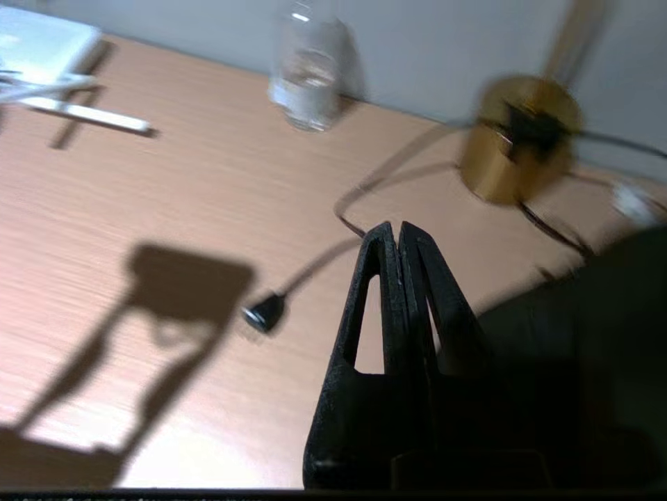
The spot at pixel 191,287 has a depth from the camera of 18.1 inches.
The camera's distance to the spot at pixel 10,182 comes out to 20.4 inches.
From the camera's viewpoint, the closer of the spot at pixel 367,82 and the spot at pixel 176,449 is the spot at pixel 176,449.
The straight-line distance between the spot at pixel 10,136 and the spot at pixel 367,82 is 17.0 inches.
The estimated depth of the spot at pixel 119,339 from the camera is 17.0 inches.
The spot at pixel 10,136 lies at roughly 21.6 inches from the camera.
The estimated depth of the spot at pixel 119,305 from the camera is 17.7 inches.
